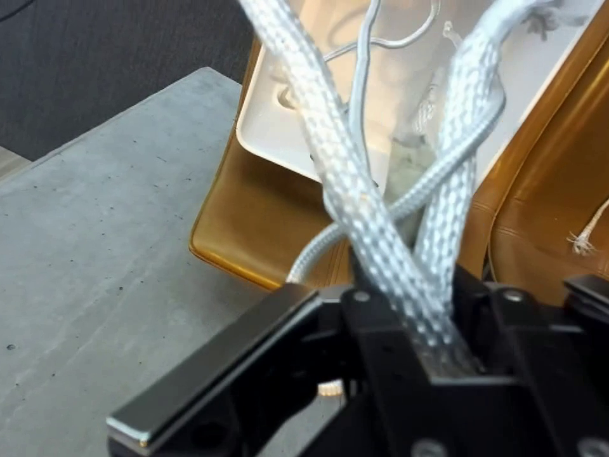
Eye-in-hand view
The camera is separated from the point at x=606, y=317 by 11.9 centimeters.
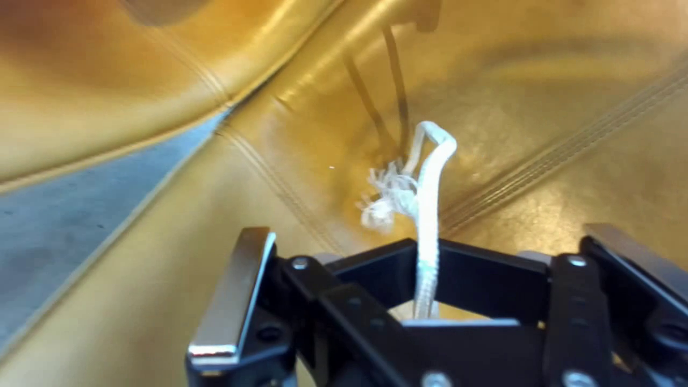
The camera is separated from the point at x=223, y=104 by 32.4 centimeters.
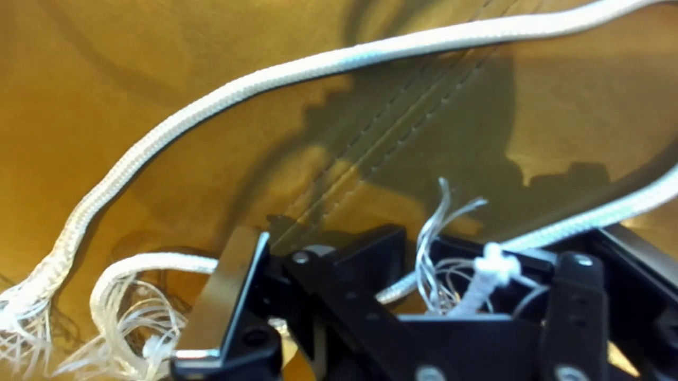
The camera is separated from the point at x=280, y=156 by 14.2 centimeters.
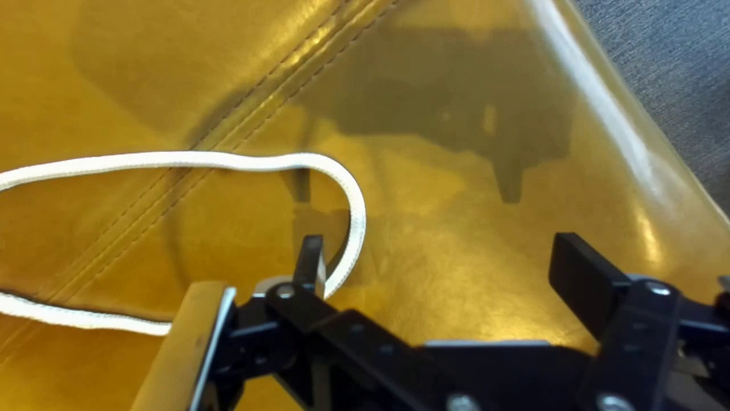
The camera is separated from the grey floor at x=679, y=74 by 93.2 centimeters.
